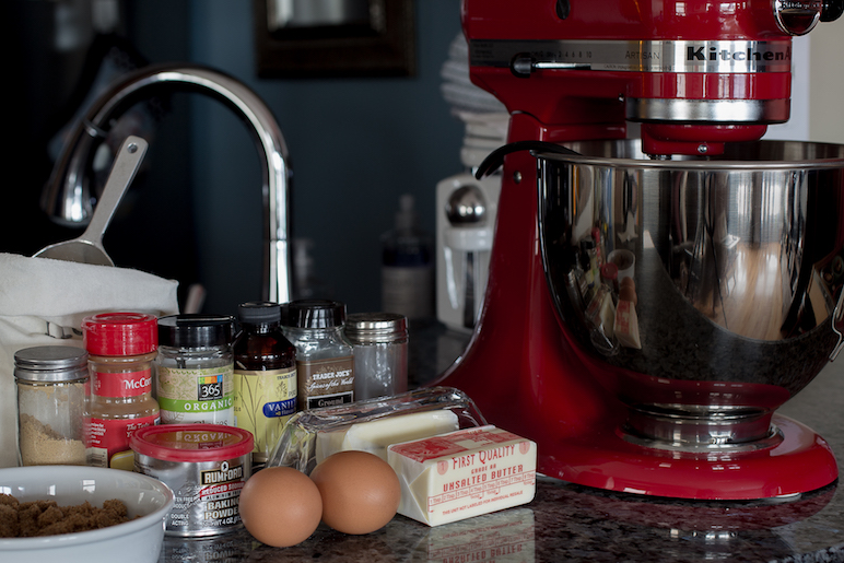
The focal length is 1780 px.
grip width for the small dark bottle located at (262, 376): 39 mm
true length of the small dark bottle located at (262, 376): 100 mm
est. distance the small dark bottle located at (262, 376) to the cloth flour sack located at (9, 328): 166 mm
